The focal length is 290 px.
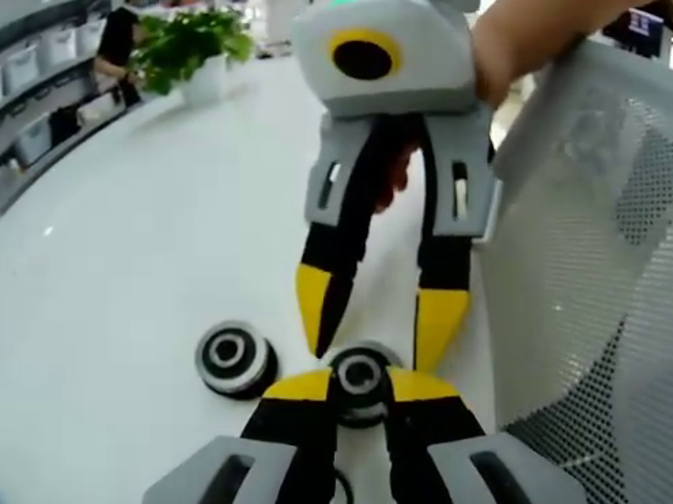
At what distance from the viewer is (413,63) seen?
0.288 feet

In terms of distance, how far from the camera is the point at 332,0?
0.250ft

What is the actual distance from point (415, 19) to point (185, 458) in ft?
0.721

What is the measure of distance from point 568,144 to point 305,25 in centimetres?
20.5

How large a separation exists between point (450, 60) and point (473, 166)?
4.6 centimetres

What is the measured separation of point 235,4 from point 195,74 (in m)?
3.613

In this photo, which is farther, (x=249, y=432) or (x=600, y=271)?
(x=600, y=271)

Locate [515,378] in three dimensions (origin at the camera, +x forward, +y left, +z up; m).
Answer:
(0.142, -0.109, -0.081)

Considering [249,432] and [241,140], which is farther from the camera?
[241,140]

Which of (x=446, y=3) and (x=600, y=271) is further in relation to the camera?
(x=600, y=271)

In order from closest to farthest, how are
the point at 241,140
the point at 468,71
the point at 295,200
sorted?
the point at 468,71, the point at 295,200, the point at 241,140

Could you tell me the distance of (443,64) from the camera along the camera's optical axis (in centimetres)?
8.6

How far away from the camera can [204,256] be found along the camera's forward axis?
220mm

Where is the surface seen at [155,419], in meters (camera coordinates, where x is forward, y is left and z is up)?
(0.124, 0.107, -0.099)

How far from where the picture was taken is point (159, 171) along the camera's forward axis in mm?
360

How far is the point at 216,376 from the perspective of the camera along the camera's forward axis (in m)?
0.129

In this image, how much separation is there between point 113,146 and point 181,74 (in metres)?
0.255

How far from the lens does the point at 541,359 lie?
0.137 meters

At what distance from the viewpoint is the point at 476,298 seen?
0.171m

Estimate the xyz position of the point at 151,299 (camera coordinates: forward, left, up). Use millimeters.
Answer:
(189, 144, -38)

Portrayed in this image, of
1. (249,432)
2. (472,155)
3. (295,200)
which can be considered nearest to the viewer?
(249,432)

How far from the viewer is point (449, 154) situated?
0.115 metres

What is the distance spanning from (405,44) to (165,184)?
352 mm
